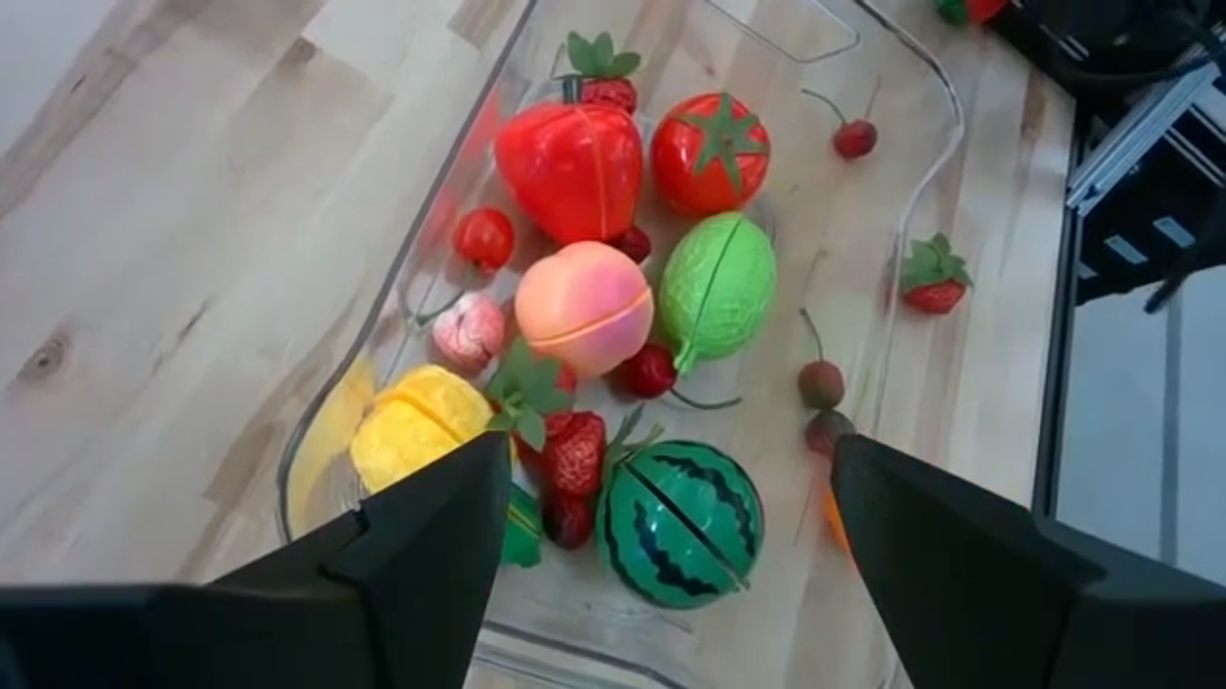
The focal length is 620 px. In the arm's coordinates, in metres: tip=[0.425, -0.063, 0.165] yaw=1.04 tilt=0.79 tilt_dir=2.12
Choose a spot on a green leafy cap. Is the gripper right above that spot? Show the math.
Green leafy cap: pixel (933, 266)
Going straight down, the gripper lands at: (477, 514)
Error right in the image ~ 0.232 m
Error up in the image ~ 0.135 m
Image right, in the arm's axes = (cos(yaw), sin(yaw)) = (cos(1.04), sin(1.04)) = (0.506, 0.862)
Image up, in the arm's axes = (-sin(yaw), cos(yaw)) = (-0.862, 0.506)
Move = error right * image right + error up * image up = 0.232 * (0.506, 0.862) + 0.135 * (-0.862, 0.506) = (0.001, 0.268) m
New position = tip + move = (0.425, -0.063) + (0.001, 0.268) = (0.426, 0.205) m
Length of the move = sqrt(0.001**2 + 0.268**2) = 0.268 m
Lined up (within 0.02 m)? 0.268 >= 0.02, so no
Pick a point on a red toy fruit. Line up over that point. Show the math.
Red toy fruit: pixel (713, 140)
Going straight down, the gripper lands at: (477, 514)
Error right in the image ~ 0.077 m
Error up in the image ~ 0.154 m
Image right, in the arm's axes = (cos(yaw), sin(yaw)) = (cos(1.04), sin(1.04)) = (0.506, 0.862)
Image up, in the arm's axes = (-sin(yaw), cos(yaw)) = (-0.862, 0.506)
Move = error right * image right + error up * image up = 0.077 * (0.506, 0.862) + 0.154 * (-0.862, 0.506) = (-0.094, 0.144) m
New position = tip + move = (0.425, -0.063) + (-0.094, 0.144) = (0.331, 0.081) m
Length of the move = sqrt((-0.094)**2 + 0.144**2) = 0.172 m
Lined up already (within 0.02 m)? 0.172 >= 0.02, so no
